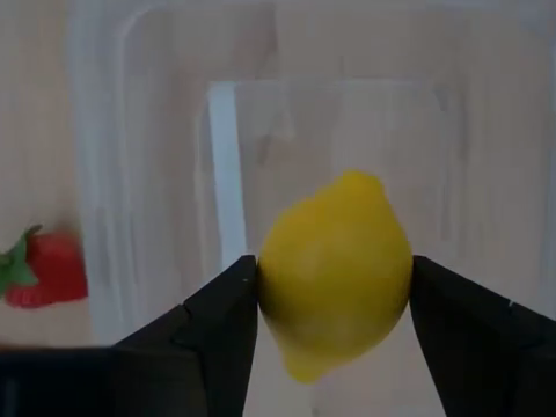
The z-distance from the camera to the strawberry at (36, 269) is 14.8 centimetres.
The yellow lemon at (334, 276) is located 2.1 centimetres from the end effector's fingertips.
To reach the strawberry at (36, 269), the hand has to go left.
